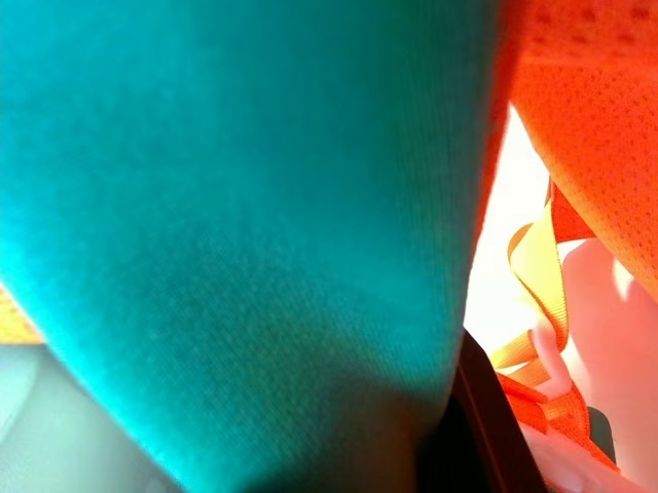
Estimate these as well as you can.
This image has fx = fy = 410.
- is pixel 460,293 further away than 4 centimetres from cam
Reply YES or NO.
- YES
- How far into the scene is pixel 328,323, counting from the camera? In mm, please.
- 55 millimetres
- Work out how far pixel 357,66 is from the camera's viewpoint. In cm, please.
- 4.8 centimetres
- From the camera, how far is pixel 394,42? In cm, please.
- 4.8 centimetres
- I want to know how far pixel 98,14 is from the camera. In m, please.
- 0.040 metres
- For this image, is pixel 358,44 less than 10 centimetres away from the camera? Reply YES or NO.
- YES
